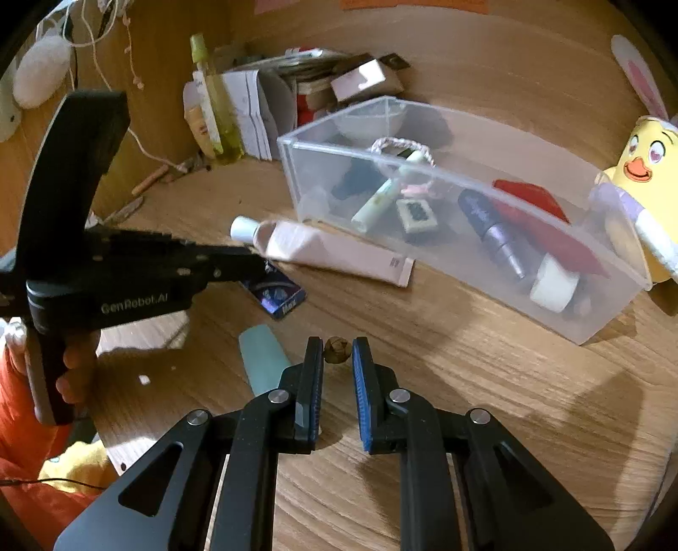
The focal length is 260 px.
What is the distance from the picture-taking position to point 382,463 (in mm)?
102

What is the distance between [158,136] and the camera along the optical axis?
1.109 ft

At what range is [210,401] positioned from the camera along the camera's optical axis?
0.13 m

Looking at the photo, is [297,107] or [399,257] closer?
[399,257]

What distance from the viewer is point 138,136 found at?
0.30 meters

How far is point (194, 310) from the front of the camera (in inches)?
6.91

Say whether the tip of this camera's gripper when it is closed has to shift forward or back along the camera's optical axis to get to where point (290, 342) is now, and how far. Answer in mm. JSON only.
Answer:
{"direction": "forward", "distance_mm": 23}

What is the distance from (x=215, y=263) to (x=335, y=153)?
0.323 feet

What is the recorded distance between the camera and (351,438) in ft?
0.37

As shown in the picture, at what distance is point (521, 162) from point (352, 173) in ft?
0.61

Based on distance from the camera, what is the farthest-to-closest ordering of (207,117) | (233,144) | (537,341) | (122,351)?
(233,144) > (207,117) > (122,351) > (537,341)

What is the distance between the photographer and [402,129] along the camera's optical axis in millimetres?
255

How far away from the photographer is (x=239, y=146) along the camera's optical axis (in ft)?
1.14

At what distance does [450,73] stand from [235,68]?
311 millimetres

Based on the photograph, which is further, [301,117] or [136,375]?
[301,117]

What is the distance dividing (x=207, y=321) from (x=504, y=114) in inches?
15.76

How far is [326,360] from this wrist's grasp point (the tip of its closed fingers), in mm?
6

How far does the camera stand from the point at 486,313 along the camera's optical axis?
0.479ft

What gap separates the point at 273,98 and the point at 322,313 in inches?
10.84

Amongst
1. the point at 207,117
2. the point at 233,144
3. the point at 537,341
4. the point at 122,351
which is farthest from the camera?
the point at 233,144

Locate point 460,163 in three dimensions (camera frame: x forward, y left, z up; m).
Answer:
(0.241, -0.138, 0.128)

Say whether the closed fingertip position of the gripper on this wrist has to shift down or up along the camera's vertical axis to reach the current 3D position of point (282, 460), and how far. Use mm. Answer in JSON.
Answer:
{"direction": "down", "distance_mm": 53}

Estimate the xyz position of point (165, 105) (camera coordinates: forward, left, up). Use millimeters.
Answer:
(315, 302, 316)

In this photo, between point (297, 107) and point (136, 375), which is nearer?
point (136, 375)

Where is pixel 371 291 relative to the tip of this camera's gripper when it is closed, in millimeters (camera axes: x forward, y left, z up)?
(39, -23, 30)

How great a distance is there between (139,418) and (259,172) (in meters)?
0.30

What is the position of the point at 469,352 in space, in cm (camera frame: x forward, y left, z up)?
(13.3, -7.8, -4.1)
